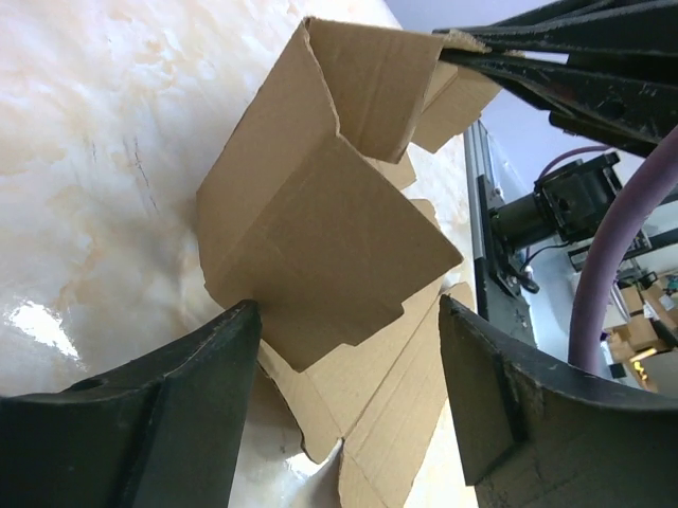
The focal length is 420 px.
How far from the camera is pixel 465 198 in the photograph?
527 mm

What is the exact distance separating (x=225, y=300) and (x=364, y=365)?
0.378 feet

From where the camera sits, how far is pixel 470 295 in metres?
0.401

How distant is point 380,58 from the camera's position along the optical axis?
0.126 meters

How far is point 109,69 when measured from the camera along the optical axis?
0.597 feet

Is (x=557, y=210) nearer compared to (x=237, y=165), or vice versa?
(x=237, y=165)

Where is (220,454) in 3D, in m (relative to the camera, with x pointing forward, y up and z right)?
(0.104, -0.051, -0.031)

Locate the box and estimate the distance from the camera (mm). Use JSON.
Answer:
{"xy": [319, 234], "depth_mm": 121}

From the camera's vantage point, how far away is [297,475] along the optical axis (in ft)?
0.584

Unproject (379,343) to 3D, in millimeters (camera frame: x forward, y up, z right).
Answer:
(261, -56, 22)

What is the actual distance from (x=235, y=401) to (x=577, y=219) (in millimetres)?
458

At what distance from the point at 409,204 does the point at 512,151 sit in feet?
2.569

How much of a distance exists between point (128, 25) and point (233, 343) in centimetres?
17.8

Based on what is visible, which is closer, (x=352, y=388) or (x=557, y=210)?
(x=352, y=388)

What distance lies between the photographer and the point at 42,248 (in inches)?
5.33

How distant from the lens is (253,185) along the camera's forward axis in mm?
137

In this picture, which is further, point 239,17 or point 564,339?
point 564,339

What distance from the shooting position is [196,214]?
0.622 ft
